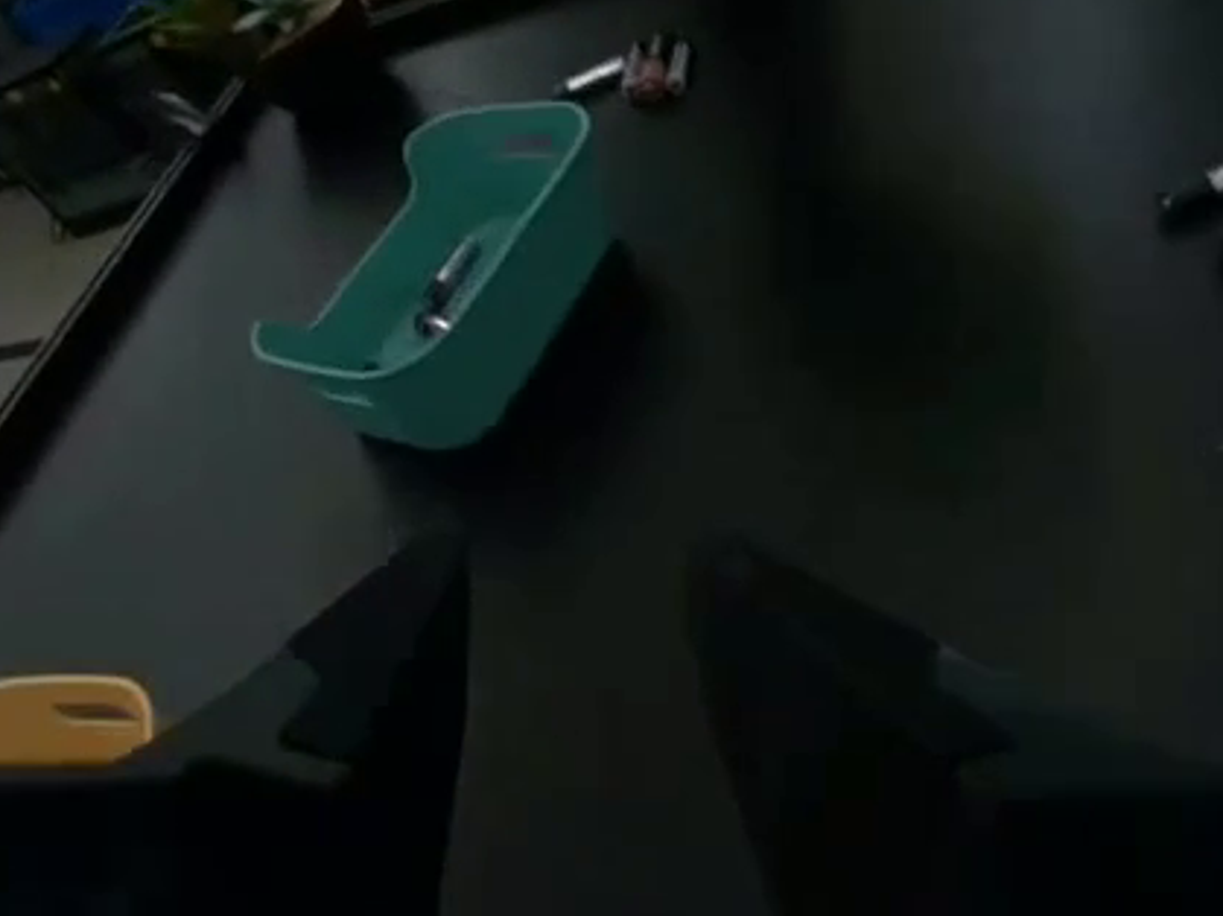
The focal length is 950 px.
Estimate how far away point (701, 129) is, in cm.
44.4
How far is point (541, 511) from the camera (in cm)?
33.7
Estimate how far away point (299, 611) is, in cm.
35.8
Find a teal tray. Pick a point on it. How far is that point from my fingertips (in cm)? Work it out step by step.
Where the fingertips would meet: pixel (575, 565), depth ≈ 11.0 cm
Teal tray: pixel (497, 202), depth ≈ 44.9 cm
Ahead = object depth - fingertip depth = 44.9 - 11.0 = 33.9 cm
Right of the fingertips ≈ -0.6 cm
Down from the fingertips ≈ -11.3 cm
Total distance = sqrt(ahead^2 + right^2 + down^2) = sqrt(33.9^2 + (-0.6)^2 + (-11.3)^2) = 35.7 cm
